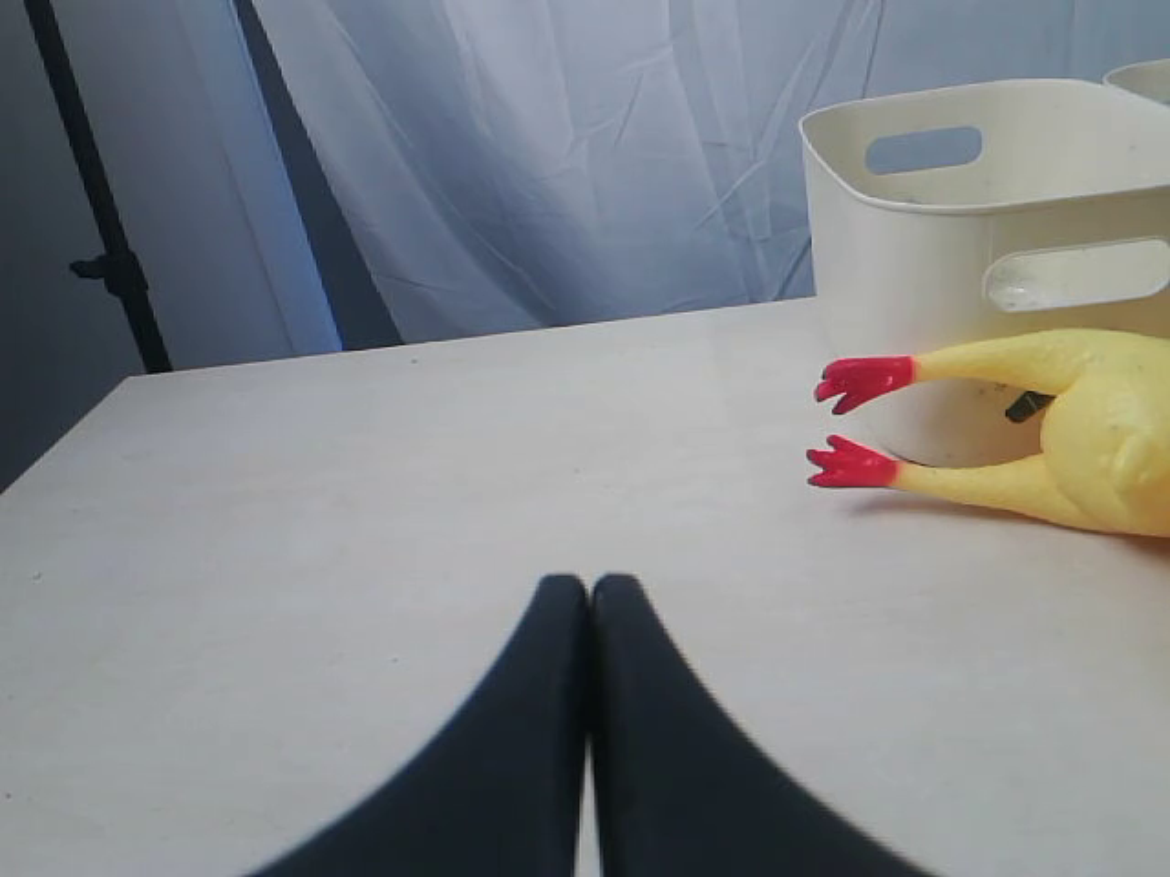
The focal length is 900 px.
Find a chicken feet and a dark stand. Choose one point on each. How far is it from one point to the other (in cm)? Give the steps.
Chicken feet: at (860, 384), depth ~ 41.2 cm
Dark stand: at (110, 274), depth ~ 79.4 cm
Difference across the image ~ 54.9 cm
Depth difference = 79.4 - 41.2 = 38.2 cm
Straight-line distance = sqrt(difference across the image**2 + depth difference**2) = sqrt(54.9**2 + 38.2**2) = 66.9 cm
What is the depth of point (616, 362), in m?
0.63
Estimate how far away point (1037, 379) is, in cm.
40.1
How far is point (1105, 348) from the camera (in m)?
0.39
